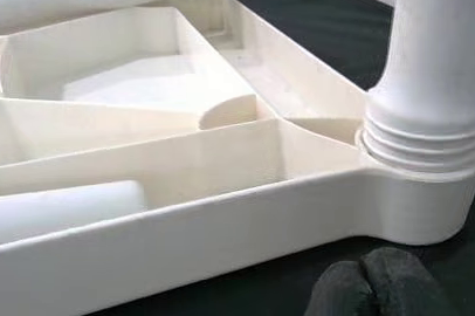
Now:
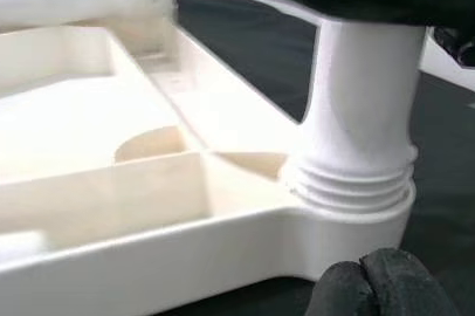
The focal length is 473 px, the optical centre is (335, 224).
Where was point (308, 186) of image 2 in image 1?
[385, 145]
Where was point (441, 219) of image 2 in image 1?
out of view
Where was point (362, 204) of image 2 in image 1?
[438, 162]
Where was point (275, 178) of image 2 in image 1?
[351, 141]
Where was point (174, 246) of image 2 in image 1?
[266, 202]
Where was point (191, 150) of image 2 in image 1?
[269, 117]
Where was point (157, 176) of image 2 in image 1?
[240, 141]
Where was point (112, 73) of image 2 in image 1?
[181, 51]
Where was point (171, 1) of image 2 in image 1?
out of view
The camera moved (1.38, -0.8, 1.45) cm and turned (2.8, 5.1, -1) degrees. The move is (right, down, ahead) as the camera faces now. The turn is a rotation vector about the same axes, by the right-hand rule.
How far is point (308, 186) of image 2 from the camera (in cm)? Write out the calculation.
Same point in image 1: (385, 145)
Lens distortion: small
Without the rotation = (385, 145) rotated by (-2.8, -5.1, 1) degrees = (344, 169)
Parallax in x = 344 - 308 = 36 px
Pixels from centre = 344 - 335 = 9 px
Depth = (focal length × move right - pixels from centre × move ahead) / parallax = (473 × 1.38 - 9 × 1.45) / 36 = (652.74 - 13.05) / 36 = 639.69 / 36 = 17.8 cm
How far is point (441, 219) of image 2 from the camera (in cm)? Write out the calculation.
Same point in image 1: out of view, so can't triangulate
Depth by eye ≈ 26.3 cm
